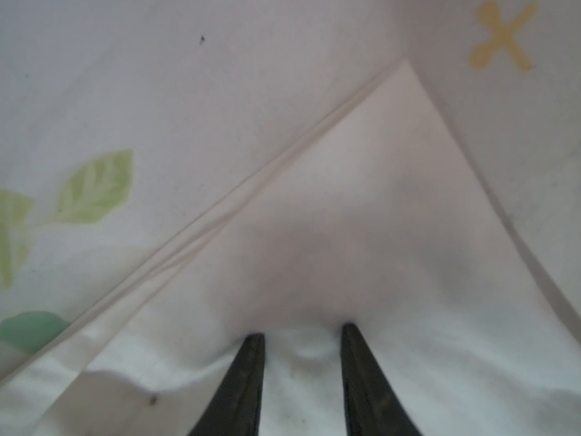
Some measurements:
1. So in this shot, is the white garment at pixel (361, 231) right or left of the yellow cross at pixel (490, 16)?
Left
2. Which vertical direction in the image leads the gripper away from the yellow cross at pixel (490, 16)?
Down
